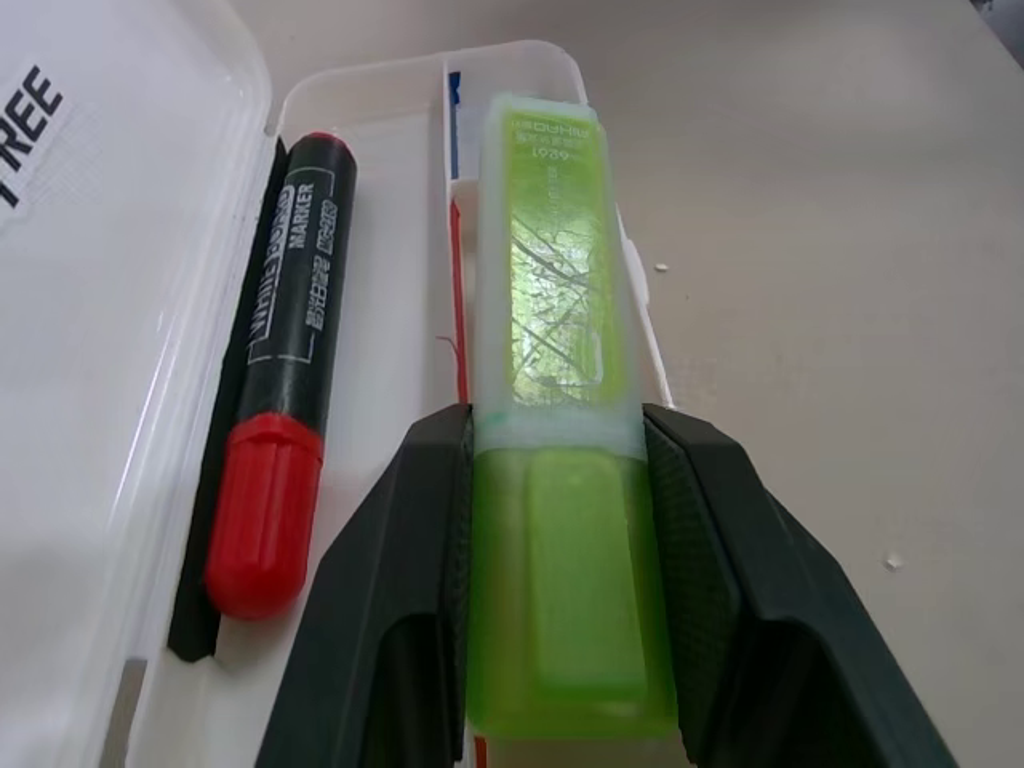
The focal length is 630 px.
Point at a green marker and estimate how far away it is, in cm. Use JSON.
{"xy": [554, 335], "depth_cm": 10.4}
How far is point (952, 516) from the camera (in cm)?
11.6
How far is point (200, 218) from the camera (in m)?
0.144
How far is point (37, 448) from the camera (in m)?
0.095
